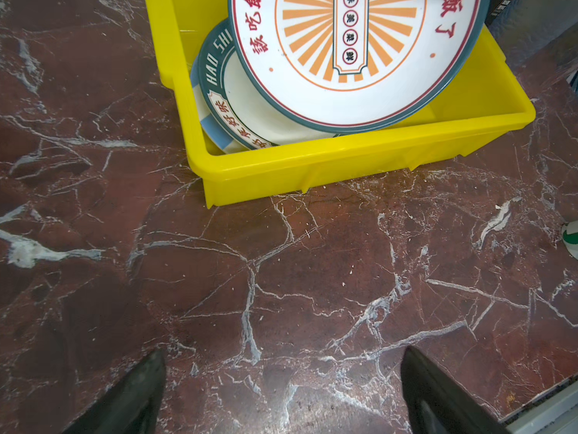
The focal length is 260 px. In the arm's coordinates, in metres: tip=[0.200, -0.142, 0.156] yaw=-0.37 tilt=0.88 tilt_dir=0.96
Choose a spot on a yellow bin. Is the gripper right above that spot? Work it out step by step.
Yellow bin: at (481, 107)
Spot straight below the gripper: (235, 338)
Offset right in the picture ≈ 0.281 m
Offset up in the picture ≈ 0.241 m
Picture right, in the arm's axes = (cos(yaw), sin(yaw)) = (cos(-0.37), sin(-0.37)) = (0.932, -0.362)
Picture up, in the arm's axes = (-sin(yaw), cos(yaw)) = (0.362, 0.932)
Move = offset right * picture right + offset up * picture up = 0.281 * (0.932, -0.362) + 0.241 * (0.362, 0.932) = (0.349, 0.123) m
Target = tip + move = (0.200, -0.142) + (0.349, 0.123) = (0.549, -0.019) m
Distance to move = sqrt(0.349^2 + 0.123^2) = 0.370 m
Lined up (within 0.02 m)? 0.370 >= 0.02, so no
